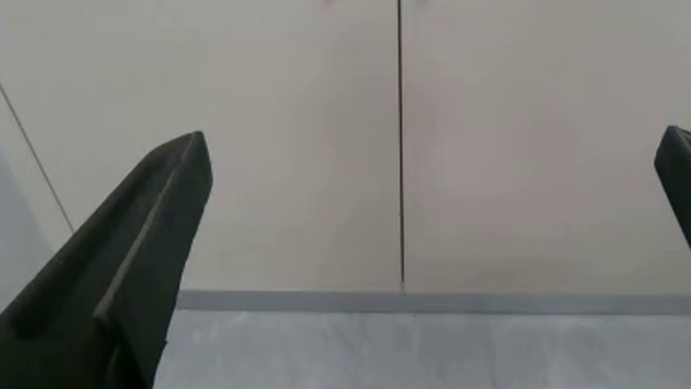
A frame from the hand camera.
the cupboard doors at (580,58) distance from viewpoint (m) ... 0.553
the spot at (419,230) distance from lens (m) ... 0.733
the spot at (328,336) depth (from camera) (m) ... 0.906
